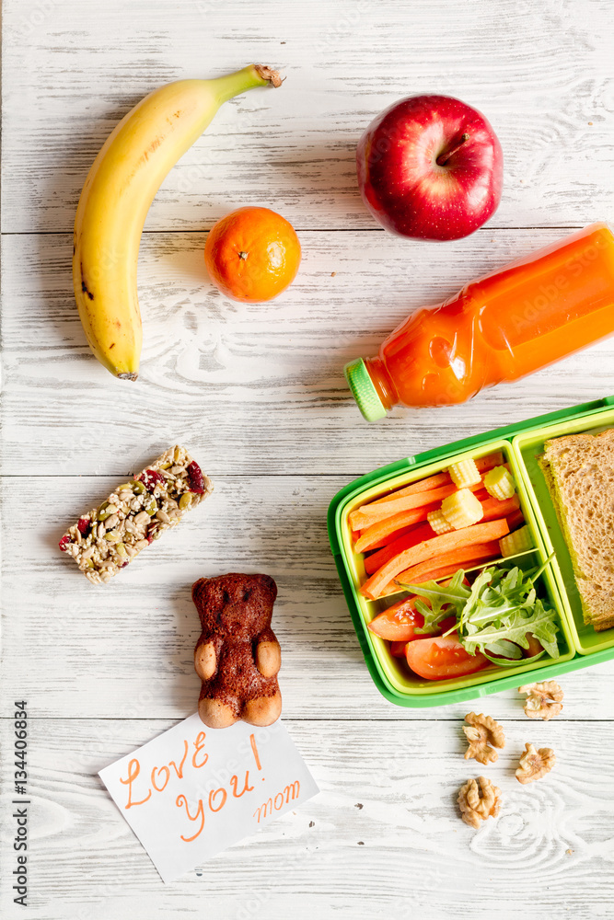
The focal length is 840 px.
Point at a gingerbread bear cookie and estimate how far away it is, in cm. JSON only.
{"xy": [237, 649], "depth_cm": 46.6}
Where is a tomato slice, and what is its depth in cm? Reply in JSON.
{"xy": [442, 659], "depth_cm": 44.9}
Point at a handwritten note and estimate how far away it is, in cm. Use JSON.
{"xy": [205, 789], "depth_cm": 48.4}
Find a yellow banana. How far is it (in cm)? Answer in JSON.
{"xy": [131, 205], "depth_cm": 45.4}
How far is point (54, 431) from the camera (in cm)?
49.0
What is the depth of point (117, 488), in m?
0.480
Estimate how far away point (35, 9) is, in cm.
48.0
